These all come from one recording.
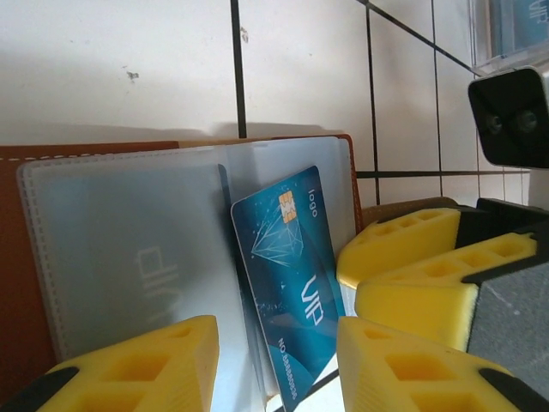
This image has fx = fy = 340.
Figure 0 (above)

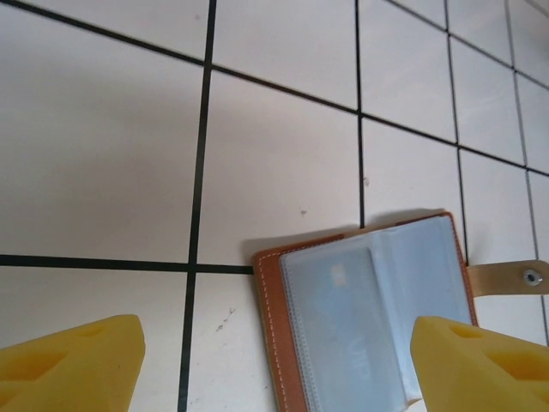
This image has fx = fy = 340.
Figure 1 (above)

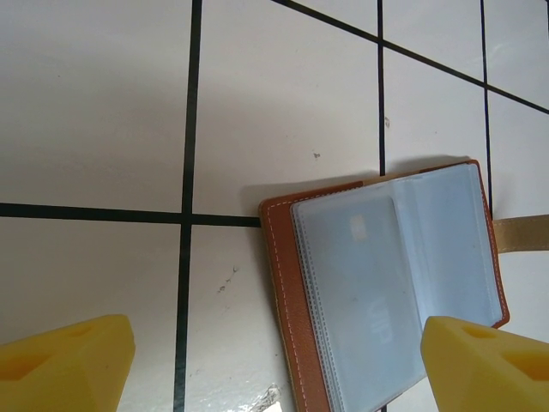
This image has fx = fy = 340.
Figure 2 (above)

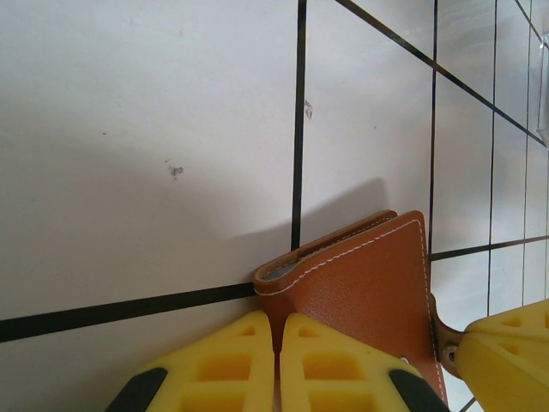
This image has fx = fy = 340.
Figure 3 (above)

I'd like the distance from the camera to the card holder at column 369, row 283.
10.9cm.
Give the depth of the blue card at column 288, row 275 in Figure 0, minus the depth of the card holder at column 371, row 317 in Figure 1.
-5.0cm.
